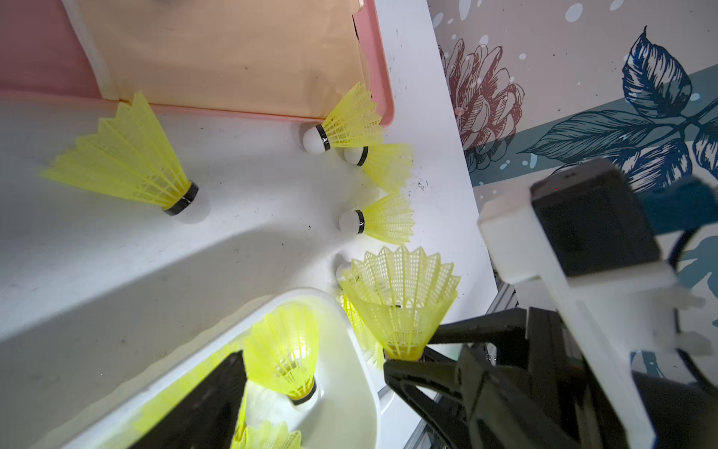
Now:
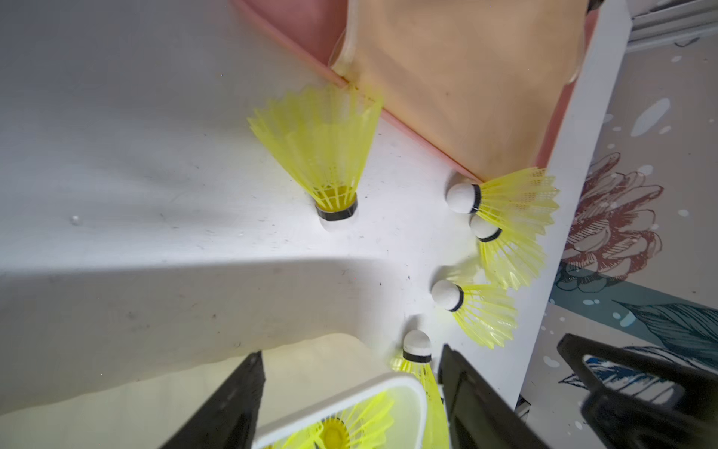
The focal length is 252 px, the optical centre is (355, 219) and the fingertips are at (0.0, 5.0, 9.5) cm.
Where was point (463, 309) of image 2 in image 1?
[375, 226]
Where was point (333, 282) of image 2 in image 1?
[231, 262]
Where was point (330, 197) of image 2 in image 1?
[158, 194]
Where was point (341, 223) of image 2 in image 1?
[207, 213]
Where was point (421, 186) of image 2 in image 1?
[273, 150]
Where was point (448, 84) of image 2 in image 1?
[242, 59]
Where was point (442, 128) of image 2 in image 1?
[261, 96]
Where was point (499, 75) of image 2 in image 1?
[288, 31]
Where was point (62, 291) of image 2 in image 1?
out of view
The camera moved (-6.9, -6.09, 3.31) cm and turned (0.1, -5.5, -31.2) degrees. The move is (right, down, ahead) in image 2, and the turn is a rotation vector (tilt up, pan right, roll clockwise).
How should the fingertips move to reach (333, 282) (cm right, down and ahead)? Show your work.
In image 1: (231, 262)
Lens distortion: small
Without the rotation = (231, 262) rotated by (-0.1, 5.5, 31.2) degrees = (255, 199)
Parallax in y = 199 − 282 = -83 px
Pixels from centre = 199 − 219 = -20 px
Depth = (focal length × move down − pixels from centre × move ahead) ÷ parallax = (252 × (-6.09) − (-20) × 3.31) ÷ (-83) = (-1534.68 − (-66.2)) ÷ (-83) = -1468.48 ÷ (-83) = 17.7 cm
Right of the camera ≈ -1.5 cm
Down from the camera ≈ 4.1 cm
Offset = (right, down, depth) − fingertips = (-1.5, 4.1, 17.7) − (0.0, 5.0, 9.5) = (-1.5, -0.9, 8.2) cm
Between the fingers? no
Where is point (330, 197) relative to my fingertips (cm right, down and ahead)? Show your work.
In image 1: (158, 194)
Lens distortion: small
Without the rotation = (158, 194) rotated by (-0.1, 5.5, 31.2) degrees = (231, 110)
Parallax in x = 231 − 330 = -99 px
Pixels from centre = 231 − 355 = -124 px
Depth = (focal length × move right − pixels from centre × move ahead) ÷ parallax = (252 × (-6.9) − (-124) × 3.31) ÷ (-99) = (-1738.8 − (-410.44)) ÷ (-99) = -1328.36 ÷ (-99) = 13.4 cm
Right of the camera = (x − centre x) × depth ÷ focal length = (330 − 355) × 13.4 ÷ 252 = -1.3 cm
Down from the camera = (y − centre y) × depth ÷ focal length = (197 − 219) × 13.4 ÷ 252 = -1.2 cm
Offset = (right, down, depth) − fingertips = (-1.3, -1.2, 13.4) − (0.0, 5.0, 9.5) = (-1.3, -6.2, 3.9) cm
Between the fingers? no
